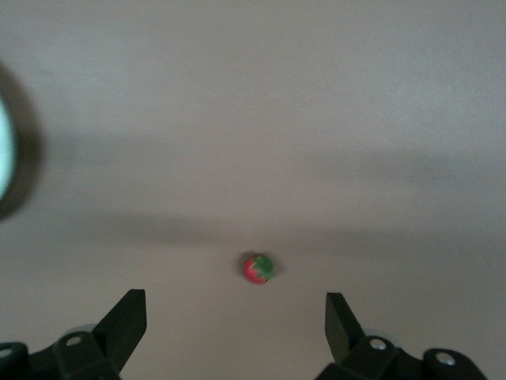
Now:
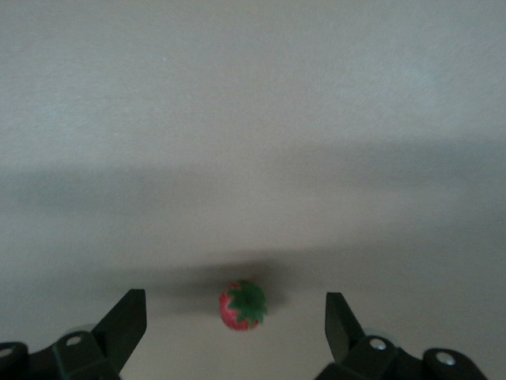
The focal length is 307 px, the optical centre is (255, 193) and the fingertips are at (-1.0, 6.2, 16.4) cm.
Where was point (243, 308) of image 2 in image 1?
[260, 269]
